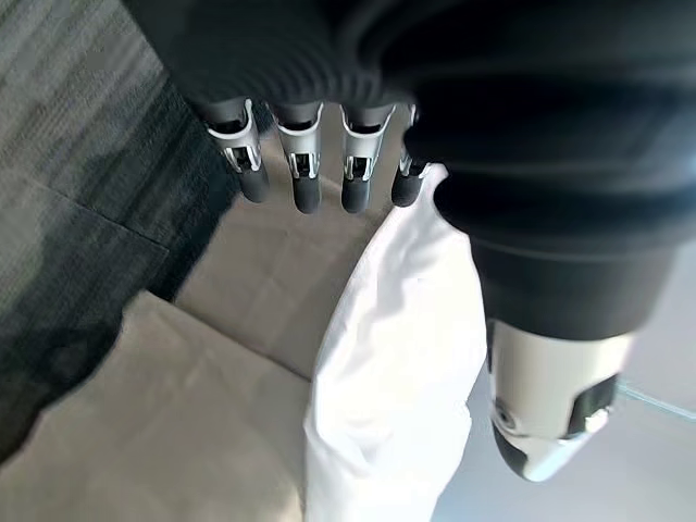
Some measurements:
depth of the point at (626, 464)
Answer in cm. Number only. 76.7
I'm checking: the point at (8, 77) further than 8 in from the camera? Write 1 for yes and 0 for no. 1
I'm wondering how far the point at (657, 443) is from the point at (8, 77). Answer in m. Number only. 1.315
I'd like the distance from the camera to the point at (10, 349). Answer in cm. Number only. 49.0
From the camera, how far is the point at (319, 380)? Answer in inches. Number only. 12.9
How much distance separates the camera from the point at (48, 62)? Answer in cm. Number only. 42.7
